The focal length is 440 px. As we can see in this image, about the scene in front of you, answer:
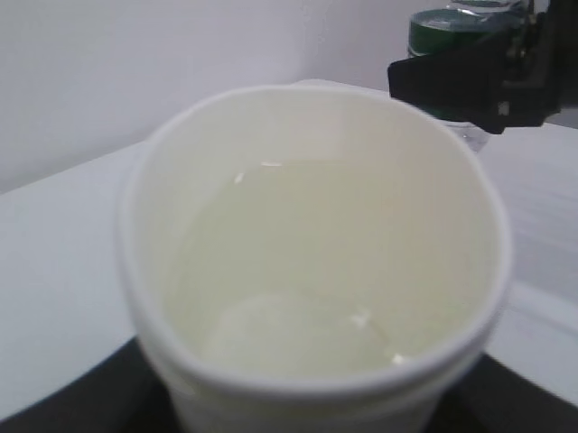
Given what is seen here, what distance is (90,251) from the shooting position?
11.63 inches

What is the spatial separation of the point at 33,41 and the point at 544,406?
0.40 m

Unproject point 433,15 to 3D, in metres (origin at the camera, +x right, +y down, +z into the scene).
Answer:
(0.081, -0.105, 0.254)

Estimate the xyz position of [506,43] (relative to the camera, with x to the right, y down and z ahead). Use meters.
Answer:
(0.103, -0.075, 0.212)

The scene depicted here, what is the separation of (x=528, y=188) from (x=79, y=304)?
1.192 ft

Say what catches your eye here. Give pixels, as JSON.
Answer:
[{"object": "paper cup", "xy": [312, 243]}]

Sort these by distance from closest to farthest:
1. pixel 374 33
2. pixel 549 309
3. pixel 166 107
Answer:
pixel 549 309 → pixel 166 107 → pixel 374 33

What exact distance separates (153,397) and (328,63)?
69.4 cm

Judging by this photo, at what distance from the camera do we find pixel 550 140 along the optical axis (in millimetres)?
488

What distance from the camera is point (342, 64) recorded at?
0.70 metres

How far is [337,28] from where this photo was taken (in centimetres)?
68.1

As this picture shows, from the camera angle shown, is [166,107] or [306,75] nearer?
[166,107]

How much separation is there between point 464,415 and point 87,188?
14.25 inches

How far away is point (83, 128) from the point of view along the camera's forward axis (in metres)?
0.42

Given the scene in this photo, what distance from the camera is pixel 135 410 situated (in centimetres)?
6.6

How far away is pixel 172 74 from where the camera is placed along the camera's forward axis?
18.77 inches

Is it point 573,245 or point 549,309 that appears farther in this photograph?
point 573,245

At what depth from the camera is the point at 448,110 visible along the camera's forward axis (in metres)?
0.24
